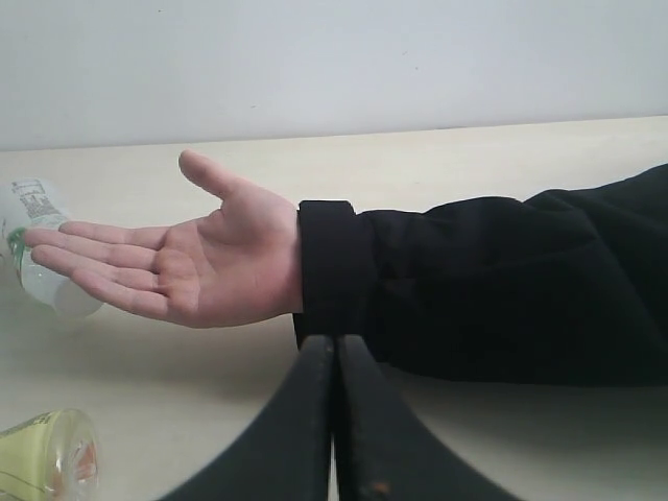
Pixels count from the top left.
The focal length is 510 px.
<question>how far the spot at pixel x=115, y=342 from the palm at pixel x=179, y=262</question>
<answer>About 5.0 inches.</answer>
<question>Need the closer of the white-green bottle at pixel x=26, y=209 and the spot at pixel x=578, y=475 to the camera.</question>
<answer>The spot at pixel x=578, y=475 is nearer.</answer>
<question>Which has the lower depth value, the palm at pixel x=179, y=262 or the spot at pixel x=159, y=204?</question>
<answer>The palm at pixel x=179, y=262 is closest.</answer>
<question>Between the spot at pixel x=606, y=145 and the spot at pixel x=307, y=442, which is at greater depth?</question>
<answer>That would be the spot at pixel x=606, y=145.</answer>
<question>How far does the spot at pixel x=576, y=471 lie from the point of view of this shot?</question>
<answer>Its depth is about 11.3 inches.</answer>
<question>Report the point-to-point distance between the white-green bottle at pixel x=26, y=209 and the spot at pixel x=307, y=442.</question>
<answer>Best guess: 17.2 inches.</answer>
